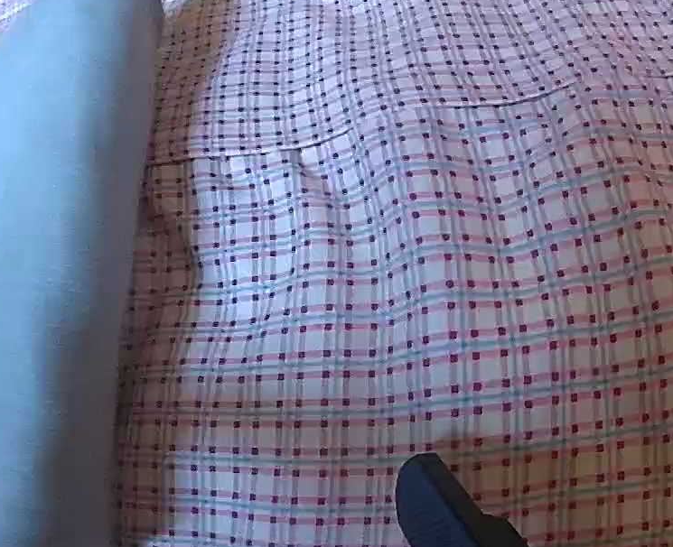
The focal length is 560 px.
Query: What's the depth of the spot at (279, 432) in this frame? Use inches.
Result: 5.2 in
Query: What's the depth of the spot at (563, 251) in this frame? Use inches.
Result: 5.0 in
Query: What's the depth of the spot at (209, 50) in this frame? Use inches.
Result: 8.0 in
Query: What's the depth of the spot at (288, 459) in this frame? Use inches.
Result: 5.0 in
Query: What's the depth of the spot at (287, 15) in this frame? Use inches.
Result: 7.9 in
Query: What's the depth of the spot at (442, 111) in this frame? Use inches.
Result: 6.2 in
